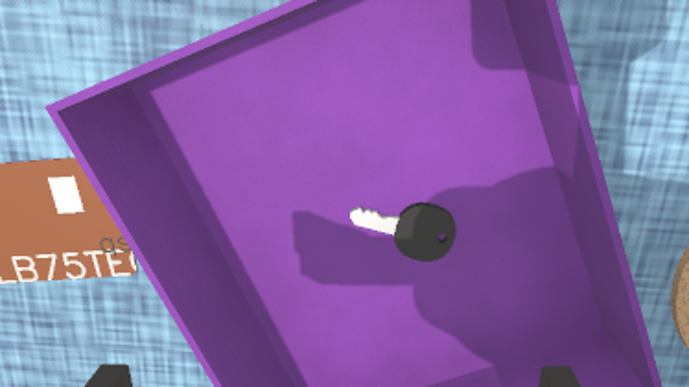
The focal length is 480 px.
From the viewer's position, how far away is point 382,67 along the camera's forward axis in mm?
174

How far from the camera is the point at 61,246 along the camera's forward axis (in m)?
0.214

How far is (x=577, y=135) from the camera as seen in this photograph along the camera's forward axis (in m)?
0.140

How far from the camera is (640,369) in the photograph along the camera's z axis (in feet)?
0.574

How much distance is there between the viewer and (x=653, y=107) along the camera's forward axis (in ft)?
0.575

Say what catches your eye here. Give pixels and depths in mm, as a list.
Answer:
- card [17,223]: 211 mm
- key [413,229]: 194 mm
- tray [384,135]: 183 mm

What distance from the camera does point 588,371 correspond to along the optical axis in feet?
0.643

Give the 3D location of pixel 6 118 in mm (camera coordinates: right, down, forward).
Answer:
(-132, -30, 195)

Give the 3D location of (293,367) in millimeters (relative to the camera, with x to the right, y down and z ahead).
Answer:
(-22, 78, 227)

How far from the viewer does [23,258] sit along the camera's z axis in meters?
0.217

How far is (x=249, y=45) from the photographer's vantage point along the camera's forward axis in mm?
174
